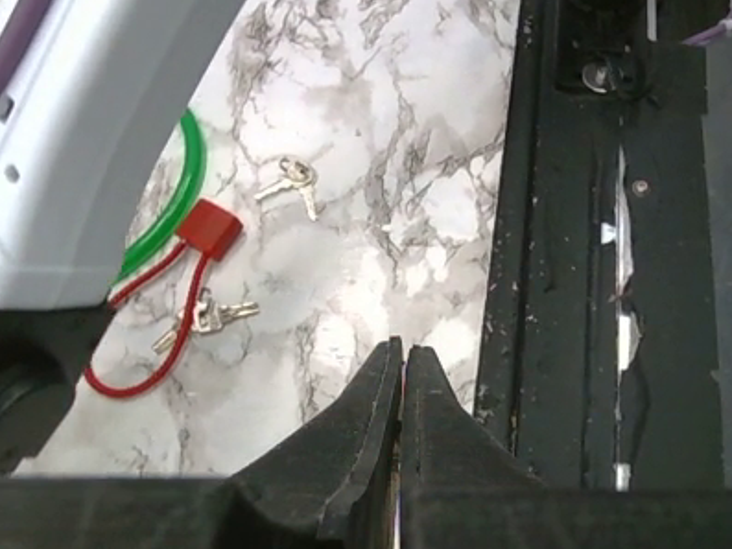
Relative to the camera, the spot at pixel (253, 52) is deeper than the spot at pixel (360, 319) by 11 cm.
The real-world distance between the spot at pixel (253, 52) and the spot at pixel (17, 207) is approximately 37 cm.
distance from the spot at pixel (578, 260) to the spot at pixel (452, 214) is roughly 9 cm
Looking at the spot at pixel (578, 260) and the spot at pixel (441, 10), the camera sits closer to the spot at pixel (578, 260).
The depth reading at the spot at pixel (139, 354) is 48 cm.
